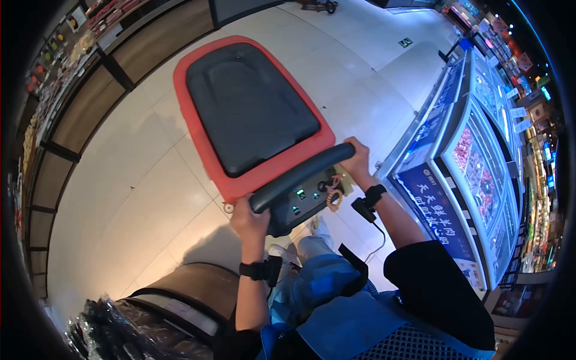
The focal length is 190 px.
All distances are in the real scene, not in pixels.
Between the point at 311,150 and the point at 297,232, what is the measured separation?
35.15 inches

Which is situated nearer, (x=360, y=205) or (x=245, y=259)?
(x=245, y=259)

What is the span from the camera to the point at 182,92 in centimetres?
55.0

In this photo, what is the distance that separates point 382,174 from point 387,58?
1638mm

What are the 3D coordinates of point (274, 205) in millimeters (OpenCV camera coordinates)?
(-48, 87, 486)

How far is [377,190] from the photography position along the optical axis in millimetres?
370

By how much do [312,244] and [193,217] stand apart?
96.5 cm

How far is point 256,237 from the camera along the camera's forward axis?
0.338 metres

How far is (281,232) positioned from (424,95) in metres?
2.444

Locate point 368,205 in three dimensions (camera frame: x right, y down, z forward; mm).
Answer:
(177, 76, 396)

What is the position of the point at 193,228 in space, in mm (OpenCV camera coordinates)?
(-746, 424, 1211)

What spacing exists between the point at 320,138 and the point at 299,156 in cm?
8.9

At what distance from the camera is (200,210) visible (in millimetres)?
1262

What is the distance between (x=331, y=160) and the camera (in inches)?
14.98

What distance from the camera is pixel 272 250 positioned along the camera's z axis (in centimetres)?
115.9

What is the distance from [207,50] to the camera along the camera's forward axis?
54.3 cm

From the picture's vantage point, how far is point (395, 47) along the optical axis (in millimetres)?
1910

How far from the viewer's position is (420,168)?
1.021 metres

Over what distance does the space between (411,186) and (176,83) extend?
5.311 ft
